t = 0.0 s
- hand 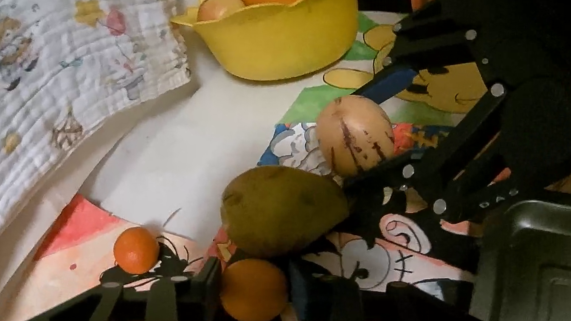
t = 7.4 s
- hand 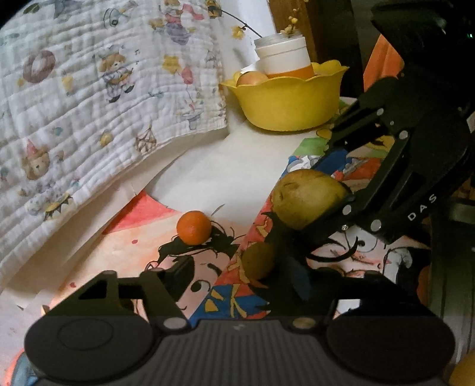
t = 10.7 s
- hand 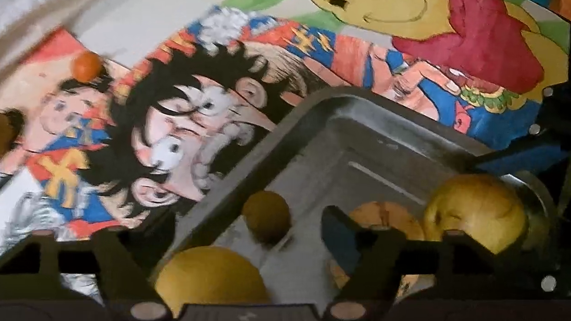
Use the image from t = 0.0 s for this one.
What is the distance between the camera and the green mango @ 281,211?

15.9 cm

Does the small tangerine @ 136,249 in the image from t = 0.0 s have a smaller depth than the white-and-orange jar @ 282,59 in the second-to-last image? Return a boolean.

true

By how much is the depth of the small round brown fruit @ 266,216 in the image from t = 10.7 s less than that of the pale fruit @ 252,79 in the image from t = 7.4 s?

11.0 cm

